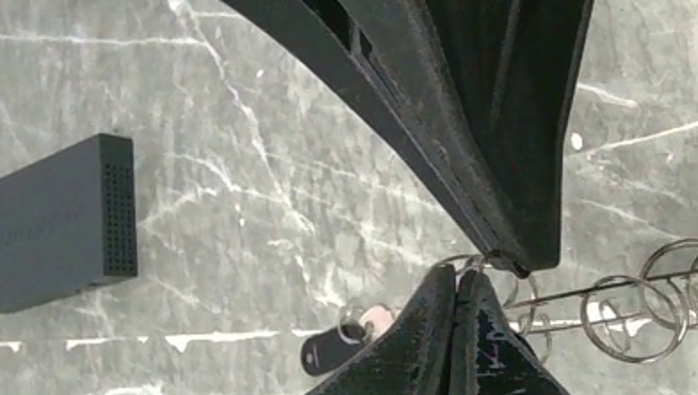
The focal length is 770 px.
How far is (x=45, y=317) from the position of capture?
2.049 ft

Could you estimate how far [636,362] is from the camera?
31.8cm

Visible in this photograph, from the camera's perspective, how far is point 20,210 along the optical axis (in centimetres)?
61.7

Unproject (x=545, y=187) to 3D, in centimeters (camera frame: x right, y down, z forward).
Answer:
(4.3, -0.2, 16.4)

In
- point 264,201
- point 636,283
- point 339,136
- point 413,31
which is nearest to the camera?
point 413,31

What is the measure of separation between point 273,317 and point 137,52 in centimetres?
23.9

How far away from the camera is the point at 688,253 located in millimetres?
309

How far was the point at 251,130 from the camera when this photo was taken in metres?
0.500

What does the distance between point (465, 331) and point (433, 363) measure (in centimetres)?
1.3

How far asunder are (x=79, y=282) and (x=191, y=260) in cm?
9.0

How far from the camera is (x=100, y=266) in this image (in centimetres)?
54.4

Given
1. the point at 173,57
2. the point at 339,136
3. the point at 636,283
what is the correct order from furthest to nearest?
the point at 173,57 > the point at 339,136 > the point at 636,283

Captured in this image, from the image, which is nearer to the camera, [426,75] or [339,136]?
[426,75]

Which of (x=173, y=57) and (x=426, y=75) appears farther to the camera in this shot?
(x=173, y=57)

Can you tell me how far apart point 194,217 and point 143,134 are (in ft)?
0.285

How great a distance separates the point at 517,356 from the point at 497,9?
80 millimetres

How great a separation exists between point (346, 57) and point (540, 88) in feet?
0.146

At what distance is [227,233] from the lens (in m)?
0.503

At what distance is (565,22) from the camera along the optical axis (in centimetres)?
16.4

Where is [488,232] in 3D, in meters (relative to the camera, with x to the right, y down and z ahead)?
(0.030, 0.007, 0.161)

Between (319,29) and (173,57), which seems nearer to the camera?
(319,29)

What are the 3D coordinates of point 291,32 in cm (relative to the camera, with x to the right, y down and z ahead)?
(-1.0, -3.1, 15.1)

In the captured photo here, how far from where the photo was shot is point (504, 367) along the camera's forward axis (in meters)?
0.093
